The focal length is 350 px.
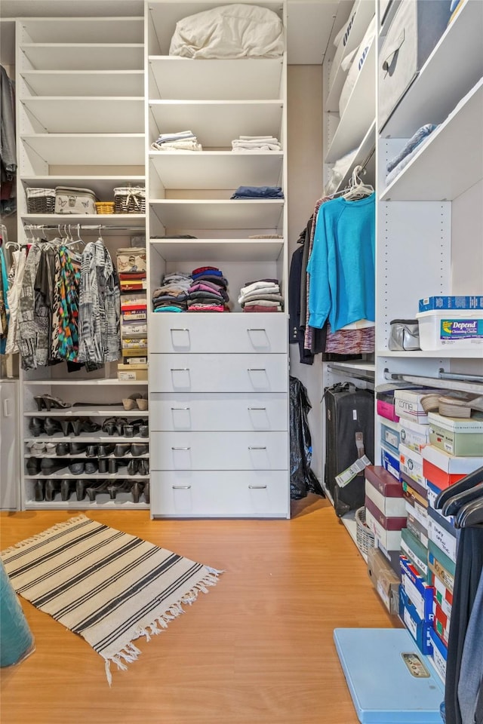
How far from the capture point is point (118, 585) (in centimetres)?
139

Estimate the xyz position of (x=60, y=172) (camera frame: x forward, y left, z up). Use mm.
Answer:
(2334, 1198, 1258)

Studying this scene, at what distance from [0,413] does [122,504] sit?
2.88 ft

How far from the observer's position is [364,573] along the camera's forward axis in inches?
57.4

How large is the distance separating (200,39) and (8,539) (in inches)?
107

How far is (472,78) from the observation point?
1.02 m

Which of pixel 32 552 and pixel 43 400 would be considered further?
pixel 43 400

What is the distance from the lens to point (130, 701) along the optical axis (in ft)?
3.11

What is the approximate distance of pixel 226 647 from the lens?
1.11m

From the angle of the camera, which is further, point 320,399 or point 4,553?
point 320,399

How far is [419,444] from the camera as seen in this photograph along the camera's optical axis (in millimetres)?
1040

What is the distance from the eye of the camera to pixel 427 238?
1.40 meters

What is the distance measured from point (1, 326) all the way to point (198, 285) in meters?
1.11

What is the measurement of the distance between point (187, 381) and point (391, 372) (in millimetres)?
1033

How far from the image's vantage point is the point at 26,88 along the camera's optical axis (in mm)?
2027

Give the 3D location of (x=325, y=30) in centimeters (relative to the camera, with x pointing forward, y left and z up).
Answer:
(204, -49, 192)

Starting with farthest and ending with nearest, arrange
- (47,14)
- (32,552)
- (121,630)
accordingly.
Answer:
(47,14), (32,552), (121,630)

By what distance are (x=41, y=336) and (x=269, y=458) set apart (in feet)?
4.68

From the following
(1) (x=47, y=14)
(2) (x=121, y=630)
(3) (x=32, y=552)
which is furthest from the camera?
(1) (x=47, y=14)

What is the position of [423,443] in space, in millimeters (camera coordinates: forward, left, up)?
(1021, -527, -238)

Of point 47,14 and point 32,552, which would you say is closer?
point 32,552

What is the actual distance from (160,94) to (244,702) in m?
2.82

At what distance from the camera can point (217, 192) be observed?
236cm
